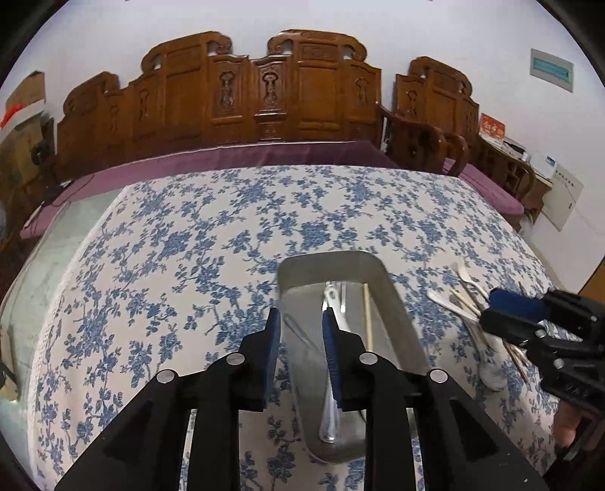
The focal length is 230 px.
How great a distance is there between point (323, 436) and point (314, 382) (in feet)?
0.19

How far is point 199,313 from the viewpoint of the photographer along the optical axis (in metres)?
0.26

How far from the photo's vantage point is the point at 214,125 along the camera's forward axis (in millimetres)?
986

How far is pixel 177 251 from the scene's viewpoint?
328 millimetres

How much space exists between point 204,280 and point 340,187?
1.144ft

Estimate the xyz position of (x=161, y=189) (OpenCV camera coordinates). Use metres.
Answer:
(-0.339, -0.162, 0.469)

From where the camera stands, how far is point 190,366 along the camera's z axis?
0.680 ft

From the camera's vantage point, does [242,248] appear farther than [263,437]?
Yes

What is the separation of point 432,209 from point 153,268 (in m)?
0.56

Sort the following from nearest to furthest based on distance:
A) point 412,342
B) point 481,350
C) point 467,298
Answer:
point 412,342 < point 481,350 < point 467,298

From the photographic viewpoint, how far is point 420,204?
1.555 ft

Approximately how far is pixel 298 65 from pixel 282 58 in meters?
0.09

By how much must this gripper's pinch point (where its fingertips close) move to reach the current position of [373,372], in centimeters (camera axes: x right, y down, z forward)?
(2.4, 0.4, -6.2)

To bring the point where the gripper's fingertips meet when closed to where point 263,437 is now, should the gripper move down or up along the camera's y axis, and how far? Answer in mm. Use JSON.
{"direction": "down", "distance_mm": 131}

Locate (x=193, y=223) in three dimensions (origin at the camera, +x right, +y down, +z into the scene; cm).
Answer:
(-19.5, -6.1, 38.1)

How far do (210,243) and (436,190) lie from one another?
57.2cm

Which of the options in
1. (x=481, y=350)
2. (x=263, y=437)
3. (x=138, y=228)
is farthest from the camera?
(x=138, y=228)

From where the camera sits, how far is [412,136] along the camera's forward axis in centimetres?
79.7

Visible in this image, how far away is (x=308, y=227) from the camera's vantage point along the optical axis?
384mm

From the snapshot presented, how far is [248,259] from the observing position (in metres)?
0.32

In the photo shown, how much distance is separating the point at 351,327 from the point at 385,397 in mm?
201

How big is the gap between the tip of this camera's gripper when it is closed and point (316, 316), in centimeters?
13.6

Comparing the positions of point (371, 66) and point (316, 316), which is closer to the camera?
point (316, 316)

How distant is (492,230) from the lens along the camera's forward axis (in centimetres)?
43.0

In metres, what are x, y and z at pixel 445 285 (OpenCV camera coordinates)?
(0.219, 0.043, 0.304)

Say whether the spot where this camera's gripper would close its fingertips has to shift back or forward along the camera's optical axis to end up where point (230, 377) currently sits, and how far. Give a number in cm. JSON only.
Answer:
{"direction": "back", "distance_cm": 6.1}

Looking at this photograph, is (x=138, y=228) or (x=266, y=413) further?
(x=138, y=228)
